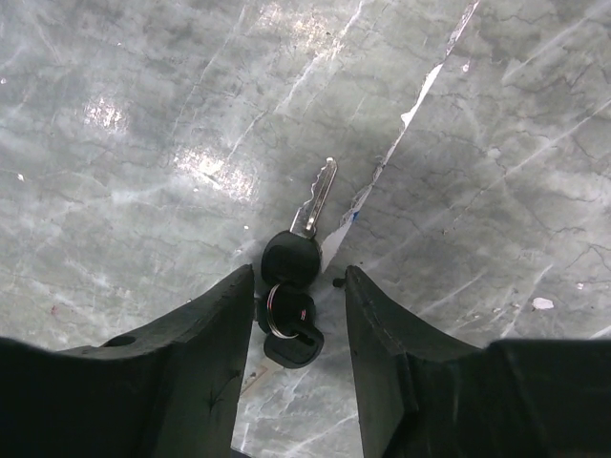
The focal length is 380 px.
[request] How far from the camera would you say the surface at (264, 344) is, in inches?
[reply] 6.1 inches.
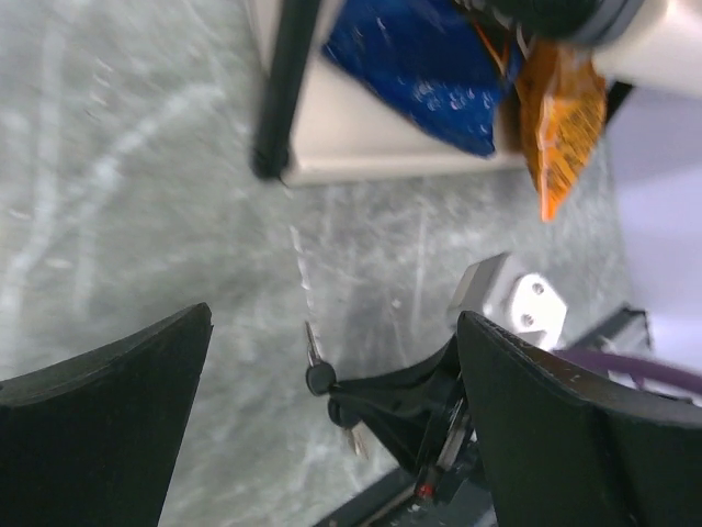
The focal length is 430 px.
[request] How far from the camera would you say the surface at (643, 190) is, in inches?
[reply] 26.8 inches.
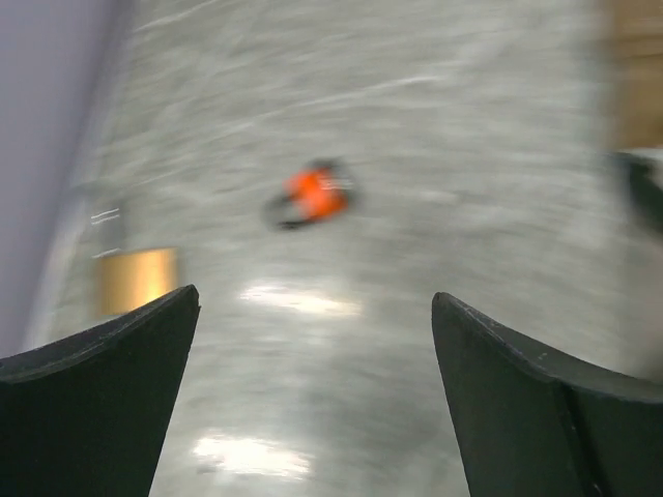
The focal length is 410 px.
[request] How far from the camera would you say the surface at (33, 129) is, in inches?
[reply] 14.4 inches.
